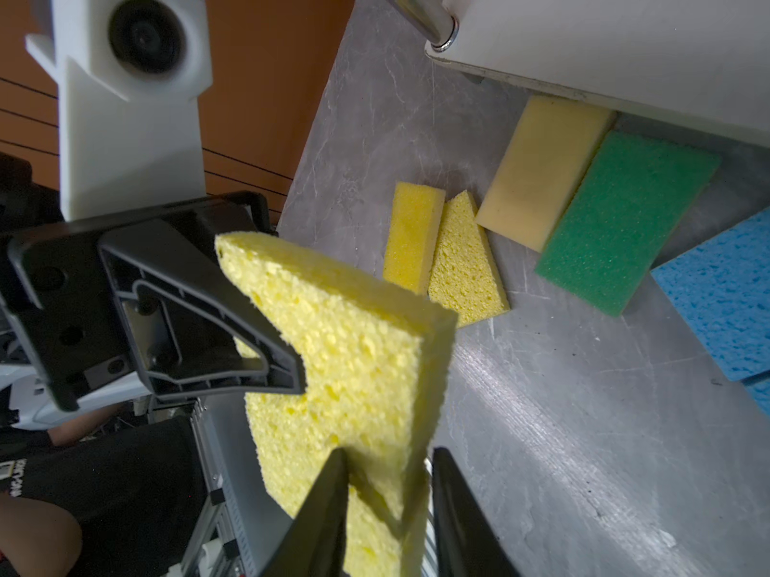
the green sponge seen at <645, 179> in-plane gripper correction = Right by 0.18 m, up by 0.04 m.
EE-frame delta to the metal post seen at <433, 20> = Right by 0.04 m, up by 0.15 m, forward by 0.28 m.
L/R of the yellow sponge seen at <465, 285> w.r.t. gripper = Right.
depth at the pale sponge seen at <369, 335> = 0.07 m.
